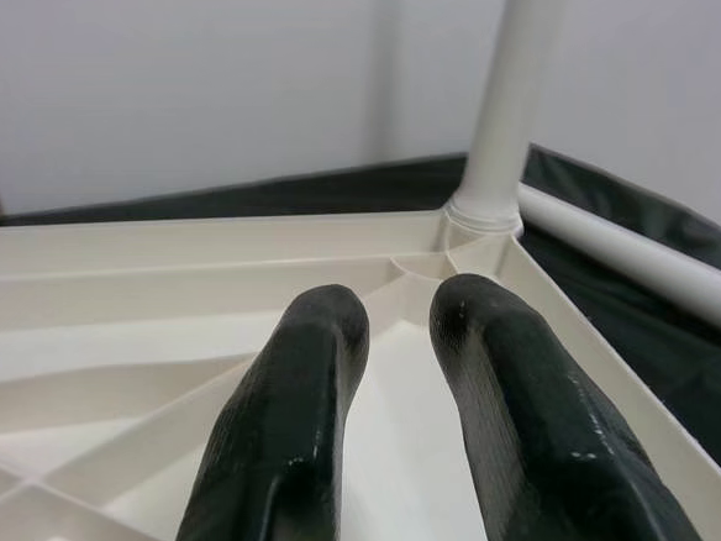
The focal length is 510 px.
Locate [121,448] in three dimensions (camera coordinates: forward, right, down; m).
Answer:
(0.182, -0.088, 0.065)

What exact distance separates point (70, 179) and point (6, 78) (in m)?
0.08

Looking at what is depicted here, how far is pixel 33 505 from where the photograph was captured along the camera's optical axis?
161 mm

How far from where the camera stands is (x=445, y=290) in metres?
0.10

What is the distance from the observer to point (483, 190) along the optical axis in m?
0.29

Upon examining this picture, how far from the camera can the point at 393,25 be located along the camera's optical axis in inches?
16.83

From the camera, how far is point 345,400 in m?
0.07

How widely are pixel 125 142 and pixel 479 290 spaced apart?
0.38 m

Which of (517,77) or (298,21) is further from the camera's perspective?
(298,21)

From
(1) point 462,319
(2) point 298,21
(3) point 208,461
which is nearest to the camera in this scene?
(3) point 208,461

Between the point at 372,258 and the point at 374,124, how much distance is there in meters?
0.22

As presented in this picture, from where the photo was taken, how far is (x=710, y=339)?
1.032ft

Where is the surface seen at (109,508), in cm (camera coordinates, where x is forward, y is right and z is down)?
(17.5, -8.8, 8.3)

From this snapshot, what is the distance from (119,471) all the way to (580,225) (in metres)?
0.32

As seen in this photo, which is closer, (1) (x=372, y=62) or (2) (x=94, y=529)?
(2) (x=94, y=529)

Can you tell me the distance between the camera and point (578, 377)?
0.07 meters

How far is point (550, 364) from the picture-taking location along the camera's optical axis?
0.213ft

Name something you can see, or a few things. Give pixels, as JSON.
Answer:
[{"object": "ribbed underside", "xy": [141, 340]}]
